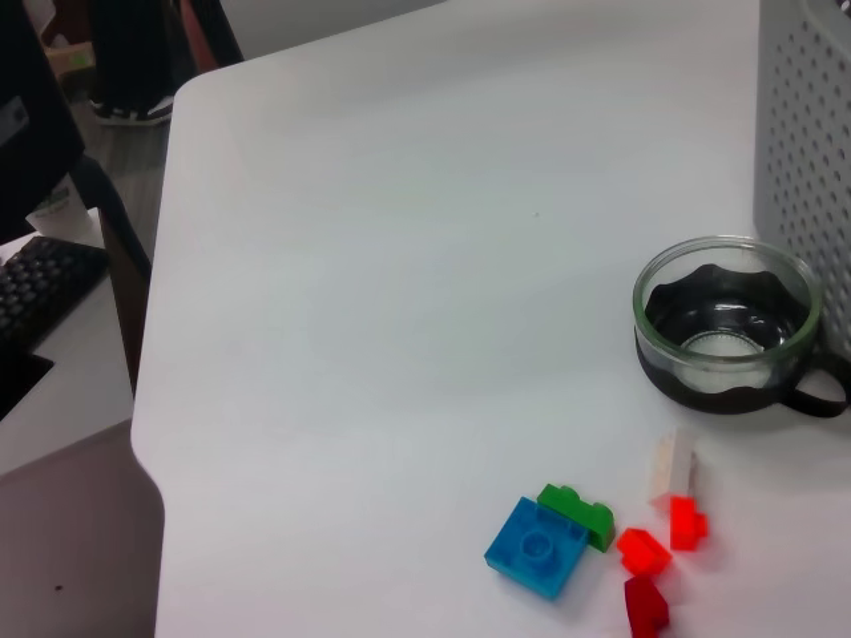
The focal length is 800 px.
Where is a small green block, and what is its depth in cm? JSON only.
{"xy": [595, 517], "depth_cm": 33.1}
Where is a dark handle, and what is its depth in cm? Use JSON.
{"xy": [826, 362], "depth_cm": 33.0}
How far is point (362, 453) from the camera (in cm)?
39.6
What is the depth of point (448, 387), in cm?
41.1
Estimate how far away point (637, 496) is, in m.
0.35
